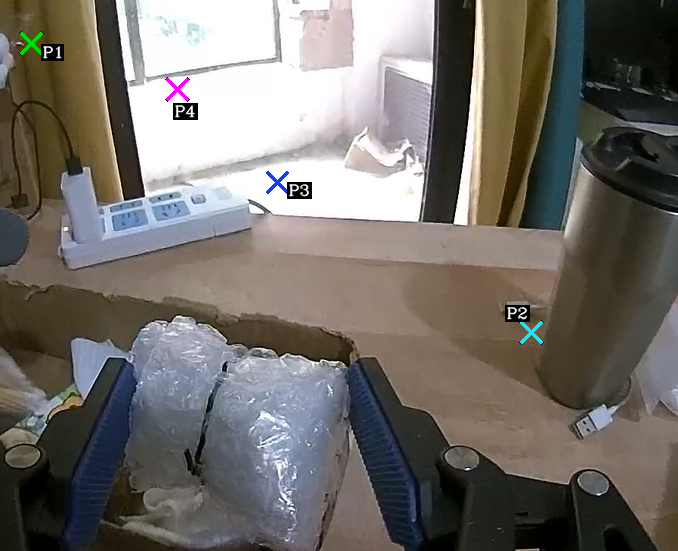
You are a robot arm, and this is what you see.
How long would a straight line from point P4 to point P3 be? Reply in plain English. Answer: distance from point P4 to point P3 is roughly 0.69 m
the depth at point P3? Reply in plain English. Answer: From the lens, point P3 is about 2.30 m away.
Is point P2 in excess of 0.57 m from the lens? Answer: No
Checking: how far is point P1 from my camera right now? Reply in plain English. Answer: The distance from the camera to point P1 is 0.44 m.
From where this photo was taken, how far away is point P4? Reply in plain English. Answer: In this image, the depth of point P4 is roughly 2.09 m.
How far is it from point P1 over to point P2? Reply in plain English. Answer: The distance of point P1 from point P2 is about 0.63 m.
